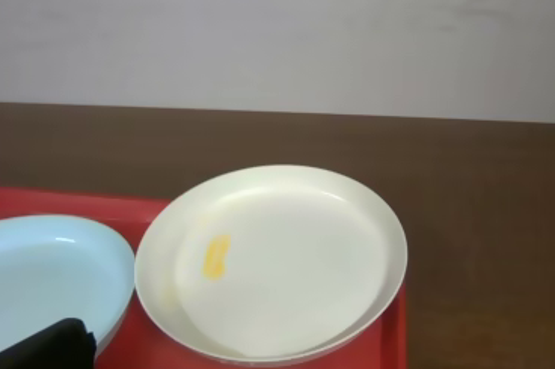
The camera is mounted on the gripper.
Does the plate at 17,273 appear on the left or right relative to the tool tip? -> Left
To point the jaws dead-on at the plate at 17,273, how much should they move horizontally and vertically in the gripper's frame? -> 0.228 m left, 0.150 m down
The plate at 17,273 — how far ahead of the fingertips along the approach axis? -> Approx. 0.221 m
